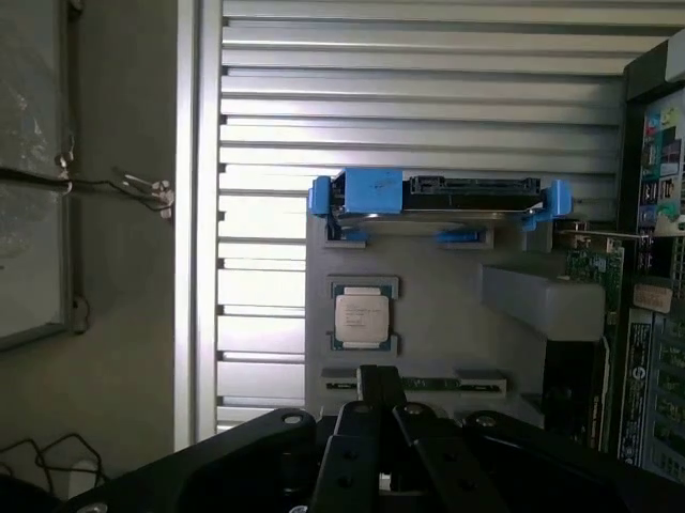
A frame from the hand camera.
farthest of the surface at (x=80, y=347) and the surface at (x=490, y=238)	the surface at (x=80, y=347)
the cpu at (x=363, y=314) depth	33.2 centimetres
distant one of the surface at (x=401, y=206), the surface at (x=582, y=17)	the surface at (x=582, y=17)
depth reading for the surface at (x=119, y=106)	115.6 centimetres
the surface at (x=480, y=297) z-depth	34.3 centimetres
the surface at (x=125, y=419) depth from viewpoint	121.9 centimetres
true distance the cpu at (x=363, y=314) to the surface at (x=80, y=347)	119.1 centimetres
